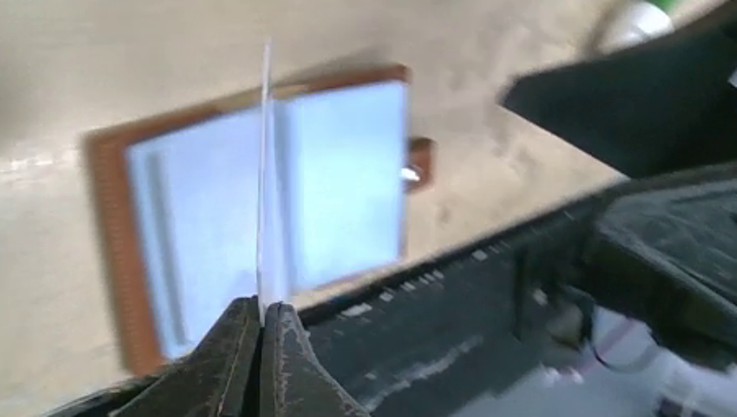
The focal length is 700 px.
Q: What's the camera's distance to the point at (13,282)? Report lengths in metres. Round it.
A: 0.24 metres
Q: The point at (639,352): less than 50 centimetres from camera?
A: no
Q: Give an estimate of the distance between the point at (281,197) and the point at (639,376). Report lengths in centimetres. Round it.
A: 56 centimetres
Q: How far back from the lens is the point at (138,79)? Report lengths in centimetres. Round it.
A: 25 centimetres
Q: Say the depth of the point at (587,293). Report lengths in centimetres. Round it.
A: 55 centimetres
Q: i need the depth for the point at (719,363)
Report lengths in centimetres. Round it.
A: 47 centimetres
